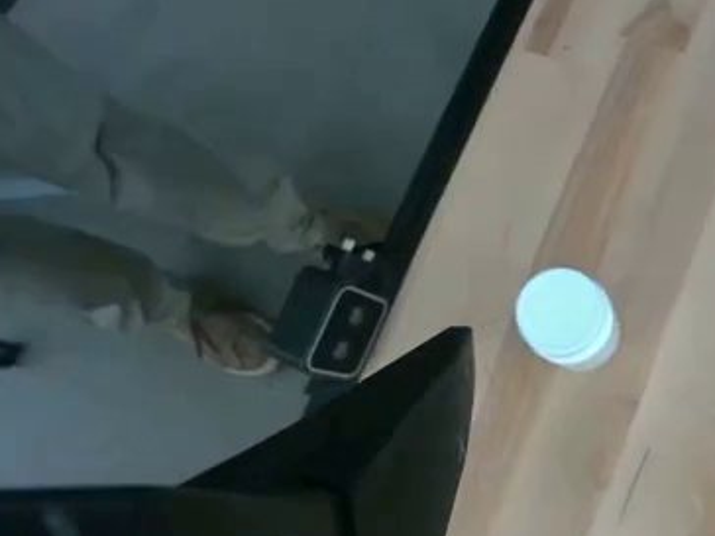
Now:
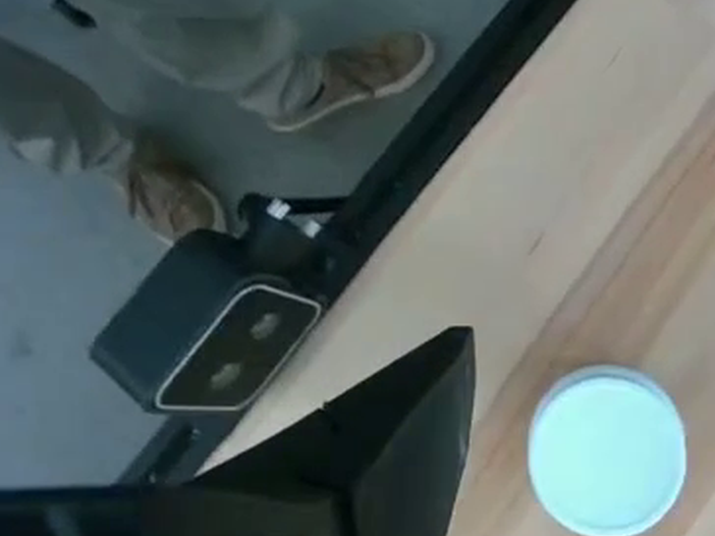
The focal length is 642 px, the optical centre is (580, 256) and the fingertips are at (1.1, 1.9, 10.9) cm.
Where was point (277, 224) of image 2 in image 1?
[349, 256]
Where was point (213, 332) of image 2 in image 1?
[329, 321]
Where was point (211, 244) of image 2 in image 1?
[316, 273]
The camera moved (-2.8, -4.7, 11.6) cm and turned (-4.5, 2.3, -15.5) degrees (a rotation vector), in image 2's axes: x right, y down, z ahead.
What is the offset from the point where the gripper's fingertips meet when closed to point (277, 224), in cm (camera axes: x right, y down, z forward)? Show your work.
Match in image 1: (349, 256)
Lens distortion: small
With the camera's turn undone = (349, 256) rotated by (4.5, -2.3, 15.5) degrees = (334, 139)
Shift in y = 139 - 224 = -85 px
Pixels from centre = 139 - 256 = -117 px
Depth = (focal length × move down - pixels from centre × move ahead) / shift = (642 × (-4.7) - (-117) × 11.6) / (-85) = (-3017.4 - (-1357.2)) / (-85) = -1660.2 / (-85) = 19.5 cm
Right of the camera = (x - centre x) × depth / focal length = (277 - 580) × 19.5 / 642 = -9.2 cm
Down from the camera = (y - centre y) × depth / focal length = (224 - 256) × 19.5 / 642 = -1.0 cm
Offset = (right, down, depth) - fingertips = (-9.2, -1.0, 19.5) - (1.1, 1.9, 10.9) = (-10.3, -2.9, 8.6) cm
Between the fingers? no
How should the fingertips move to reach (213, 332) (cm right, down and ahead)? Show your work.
Match in image 1: (329, 321)
Lens distortion: small
With the camera's turn undone = (329, 321) rotated by (4.5, -2.3, 15.5) degrees = (298, 198)
Shift in y = 198 - 332 = -134 px
Pixels from centre = 198 - 256 = -58 px
Depth = (focal length × move down - pixels from centre × move ahead) / shift = (642 × (-4.7) - (-58) × 11.6) / (-134) = (-3017.4 - (-672.8)) / (-134) = -2344.6 / (-134) = 17.5 cm
Right of the camera = (x - centre x) × depth / focal length = (213 - 580) × 17.5 / 642 = -10.0 cm
Down from the camera = (y - centre y) × depth / focal length = (332 - 256) × 17.5 / 642 = 2.1 cm
Offset = (right, down, depth) - fingertips = (-10.0, 2.1, 17.5) - (1.1, 1.9, 10.9) = (-11.1, 0.2, 6.6) cm
Between the fingers? no
